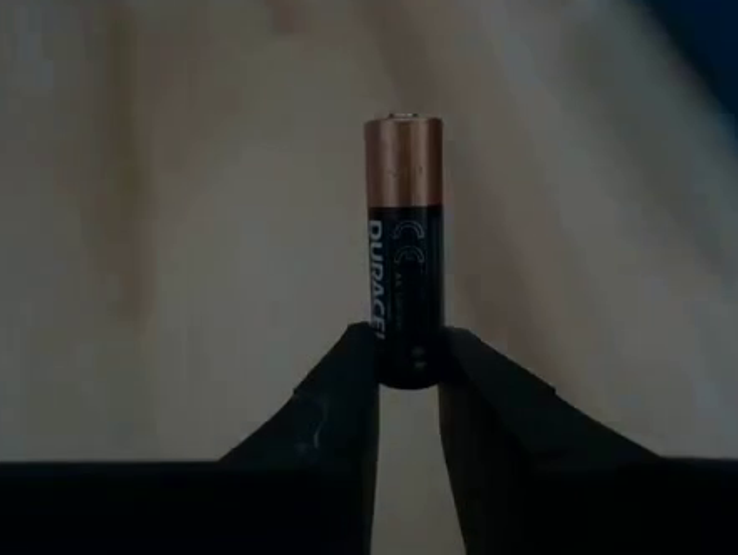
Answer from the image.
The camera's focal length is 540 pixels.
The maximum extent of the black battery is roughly 0.047 meters.
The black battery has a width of 0.013 meters.
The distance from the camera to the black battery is 0.095 meters.
